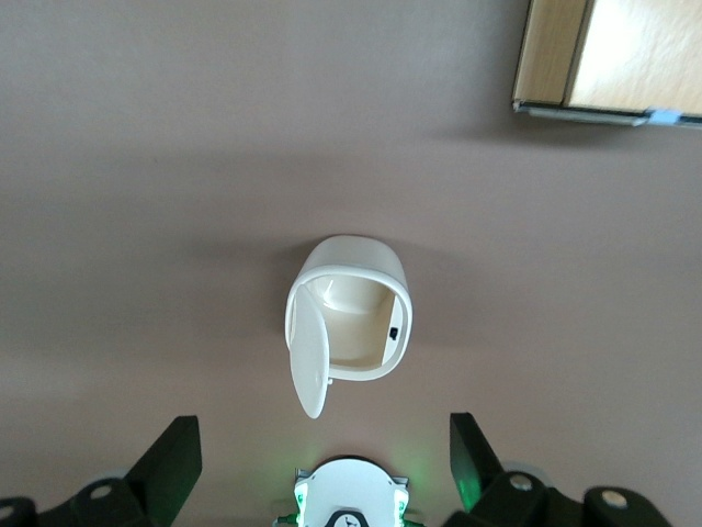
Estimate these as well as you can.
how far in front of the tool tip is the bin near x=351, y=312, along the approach About 368 mm, forward only.
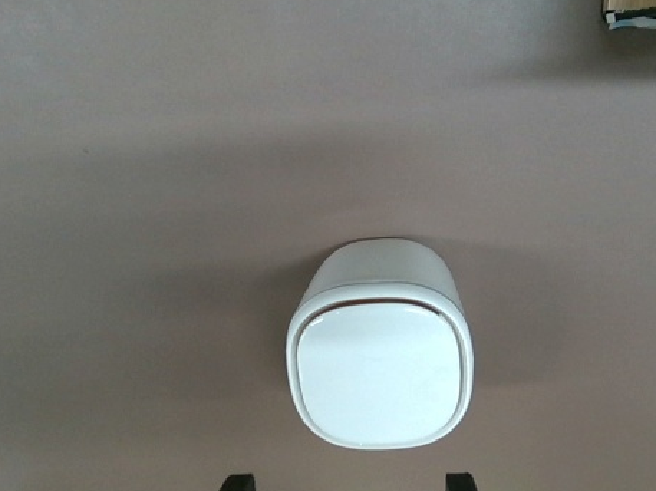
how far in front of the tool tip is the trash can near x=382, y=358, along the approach About 228 mm, forward only.
